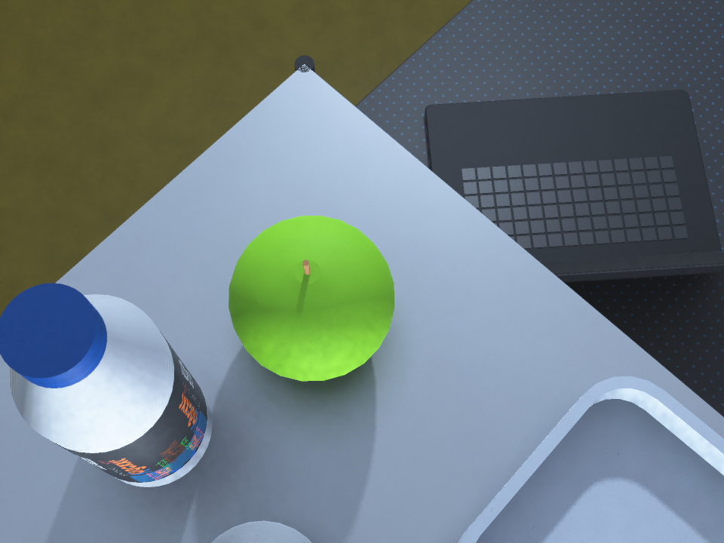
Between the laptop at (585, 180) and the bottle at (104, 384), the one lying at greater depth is the laptop.
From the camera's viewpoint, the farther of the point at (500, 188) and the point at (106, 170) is the point at (106, 170).
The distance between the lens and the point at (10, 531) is 41 cm.
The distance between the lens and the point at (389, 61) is 197 cm.
